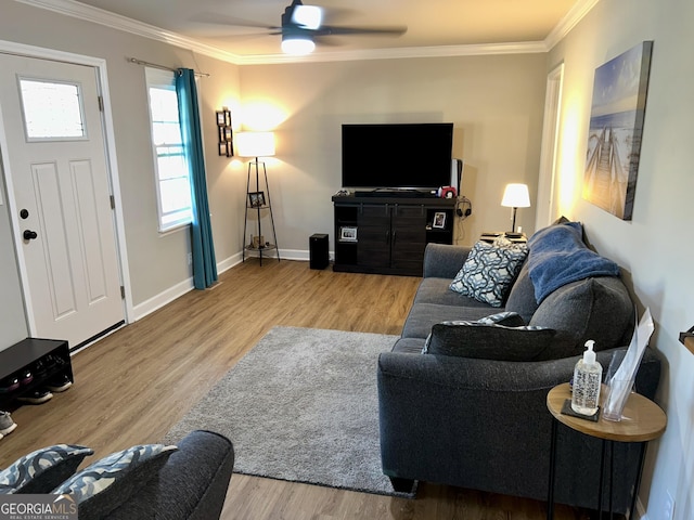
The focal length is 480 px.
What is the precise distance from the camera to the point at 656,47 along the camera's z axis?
2064mm

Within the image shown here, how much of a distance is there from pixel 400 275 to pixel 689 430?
402 centimetres

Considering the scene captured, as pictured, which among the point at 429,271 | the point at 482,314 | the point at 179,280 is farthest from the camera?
the point at 179,280

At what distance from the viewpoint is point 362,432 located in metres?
2.54

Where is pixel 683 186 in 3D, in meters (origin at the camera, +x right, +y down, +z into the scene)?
(1.21, -0.26, 1.72)

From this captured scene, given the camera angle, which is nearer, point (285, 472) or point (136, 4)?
point (285, 472)

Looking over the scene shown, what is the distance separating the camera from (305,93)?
5789 millimetres

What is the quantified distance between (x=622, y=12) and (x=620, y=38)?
0.42ft

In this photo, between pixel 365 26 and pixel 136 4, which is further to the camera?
pixel 365 26

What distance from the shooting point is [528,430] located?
71.5 inches

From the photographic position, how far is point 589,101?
3.21 meters

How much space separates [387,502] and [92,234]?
9.74ft

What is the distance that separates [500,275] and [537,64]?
308 cm

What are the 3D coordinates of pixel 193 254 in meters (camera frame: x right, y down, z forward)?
(-1.60, -0.06, 5.01)

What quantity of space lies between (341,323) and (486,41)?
3.27 m

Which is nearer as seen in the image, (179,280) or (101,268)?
(101,268)

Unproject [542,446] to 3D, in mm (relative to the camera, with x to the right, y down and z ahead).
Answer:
(748, 715, 1832)

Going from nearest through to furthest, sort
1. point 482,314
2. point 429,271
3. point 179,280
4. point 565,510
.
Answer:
point 565,510 < point 482,314 < point 429,271 < point 179,280

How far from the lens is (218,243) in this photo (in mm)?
5652

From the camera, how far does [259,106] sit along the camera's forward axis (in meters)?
5.96

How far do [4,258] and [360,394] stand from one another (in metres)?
2.38

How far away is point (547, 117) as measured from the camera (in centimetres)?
505

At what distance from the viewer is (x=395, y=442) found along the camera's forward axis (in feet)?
6.47
